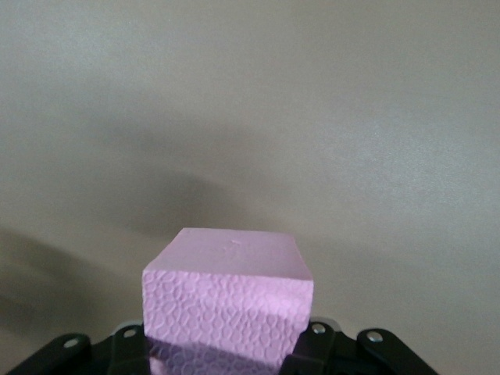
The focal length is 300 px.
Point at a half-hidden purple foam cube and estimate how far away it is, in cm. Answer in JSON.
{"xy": [228, 291], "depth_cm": 10.3}
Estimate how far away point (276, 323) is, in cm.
10.5
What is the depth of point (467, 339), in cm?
29.4
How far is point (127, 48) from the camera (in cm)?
28.4
